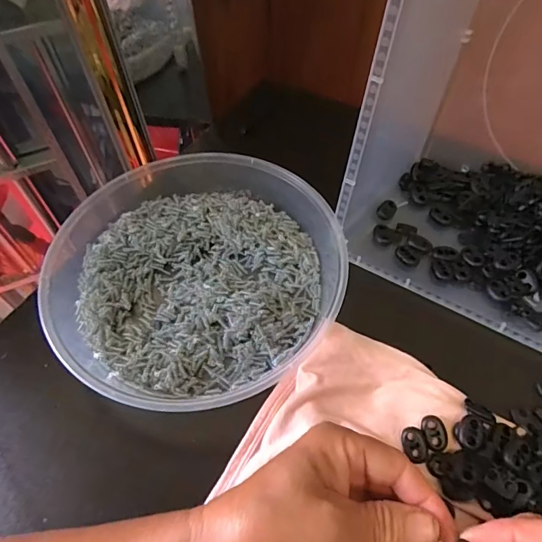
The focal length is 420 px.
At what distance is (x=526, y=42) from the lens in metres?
0.336

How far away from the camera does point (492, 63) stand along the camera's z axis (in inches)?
13.72

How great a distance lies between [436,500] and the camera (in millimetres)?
209

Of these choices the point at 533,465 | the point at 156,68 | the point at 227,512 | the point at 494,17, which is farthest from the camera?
the point at 156,68

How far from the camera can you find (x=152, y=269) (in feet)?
1.175

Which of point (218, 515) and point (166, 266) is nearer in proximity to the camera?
point (218, 515)

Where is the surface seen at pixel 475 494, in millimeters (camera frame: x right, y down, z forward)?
(127, 138, 260)

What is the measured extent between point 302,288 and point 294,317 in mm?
29

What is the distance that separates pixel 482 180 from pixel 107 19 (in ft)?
1.192

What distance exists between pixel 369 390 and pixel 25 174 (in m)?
0.421

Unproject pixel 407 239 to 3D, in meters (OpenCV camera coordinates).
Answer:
(0.119, -0.028, 0.368)

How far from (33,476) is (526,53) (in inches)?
18.95

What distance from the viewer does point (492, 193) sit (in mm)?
377

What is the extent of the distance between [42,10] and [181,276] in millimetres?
264

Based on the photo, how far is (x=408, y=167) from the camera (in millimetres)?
410

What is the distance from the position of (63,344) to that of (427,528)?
249mm

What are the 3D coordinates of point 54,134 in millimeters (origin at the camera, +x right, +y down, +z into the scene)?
(-223, -141, 433)

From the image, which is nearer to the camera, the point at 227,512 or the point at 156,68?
the point at 227,512

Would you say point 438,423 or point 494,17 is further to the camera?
point 494,17

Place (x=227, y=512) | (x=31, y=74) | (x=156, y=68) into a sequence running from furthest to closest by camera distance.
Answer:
(x=156, y=68) > (x=31, y=74) > (x=227, y=512)

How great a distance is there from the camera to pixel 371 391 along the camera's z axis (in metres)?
0.293

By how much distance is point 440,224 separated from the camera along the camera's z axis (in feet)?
1.249

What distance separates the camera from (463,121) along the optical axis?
0.377 m
